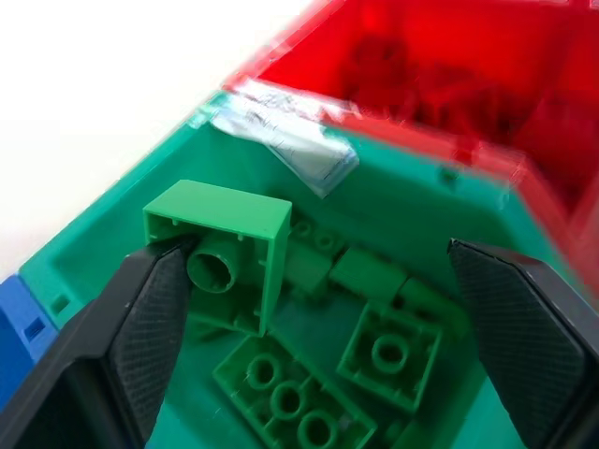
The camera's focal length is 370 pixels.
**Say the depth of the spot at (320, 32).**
roughly 7.7 inches

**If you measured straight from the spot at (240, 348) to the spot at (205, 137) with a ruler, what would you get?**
roughly 3.8 inches

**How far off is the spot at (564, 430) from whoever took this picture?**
roughly 2.3 inches

